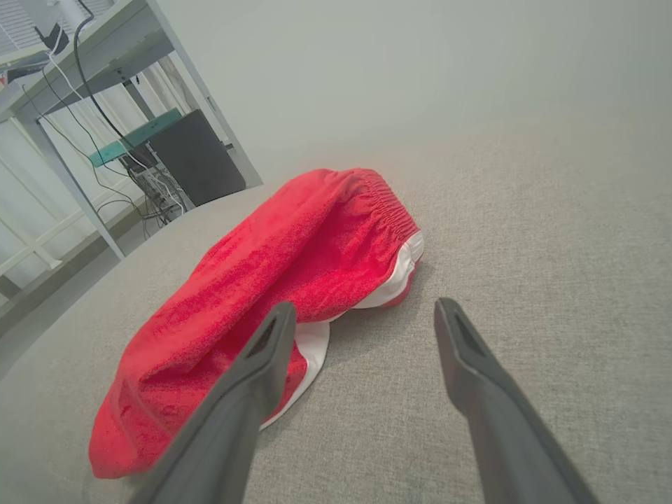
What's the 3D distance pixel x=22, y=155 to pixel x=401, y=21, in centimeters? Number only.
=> 220.5
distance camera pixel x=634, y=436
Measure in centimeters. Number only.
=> 11.1
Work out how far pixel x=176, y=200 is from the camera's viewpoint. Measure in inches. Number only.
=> 59.7
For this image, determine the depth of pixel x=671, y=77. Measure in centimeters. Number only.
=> 52.1
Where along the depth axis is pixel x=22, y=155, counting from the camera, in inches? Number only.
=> 76.4
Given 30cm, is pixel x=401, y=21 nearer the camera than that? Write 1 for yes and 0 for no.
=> 0
